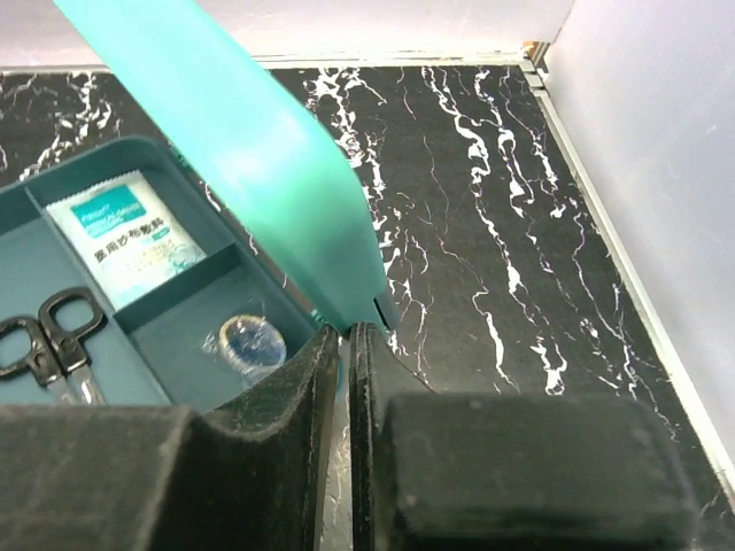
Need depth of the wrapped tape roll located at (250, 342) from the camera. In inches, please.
~9.5 inches
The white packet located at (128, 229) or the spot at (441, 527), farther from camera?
the white packet located at (128, 229)
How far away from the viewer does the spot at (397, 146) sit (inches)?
~18.9 inches
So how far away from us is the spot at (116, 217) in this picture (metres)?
~0.276 metres
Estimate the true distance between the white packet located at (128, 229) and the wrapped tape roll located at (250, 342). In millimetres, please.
~110 millimetres
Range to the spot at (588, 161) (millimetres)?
~528 millimetres
